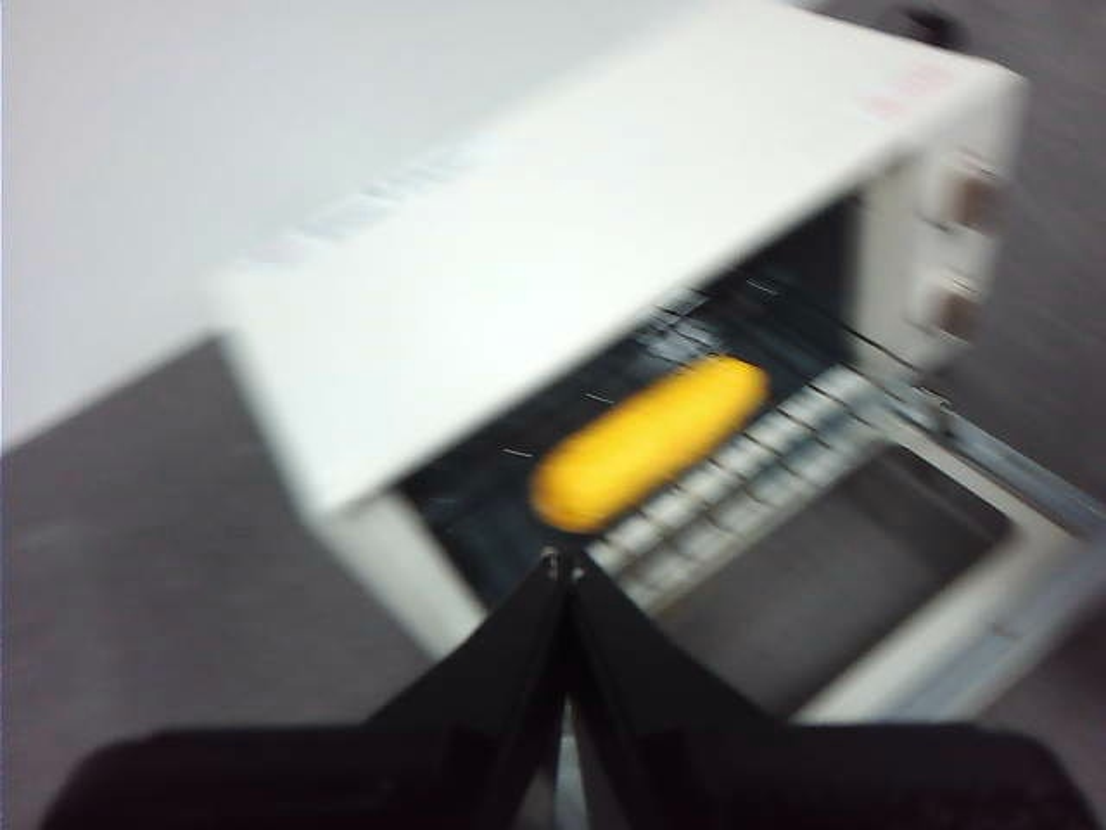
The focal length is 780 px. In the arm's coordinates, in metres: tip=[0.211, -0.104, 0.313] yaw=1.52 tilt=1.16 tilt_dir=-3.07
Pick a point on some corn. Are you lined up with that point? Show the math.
Corn: at (648, 443)
Spot straight below the gripper: below the picture
Gap right in the picture ≈ -0.011 m
Gap up in the picture ≈ 0.200 m
Picture right, in the arm's axes = (cos(yaw), sin(yaw)) = (cos(1.52), sin(1.52)) = (0.051, 0.999)
Picture up, in the arm's axes = (-sin(yaw), cos(yaw)) = (-0.999, 0.051)
Move = gap right * picture right + gap up * picture up = -0.011 * (0.051, 0.999) + 0.200 * (-0.999, 0.051) = (-0.200, -0.001) m
Goal = tip + move = (0.211, -0.104) + (-0.200, -0.001) = (0.011, -0.105) m
Length of the move = sqrt((-0.200)^2 + (-0.001)^2) = 0.200 m
Lined up (within 0.02 m)? 0.200 >= 0.02, so no
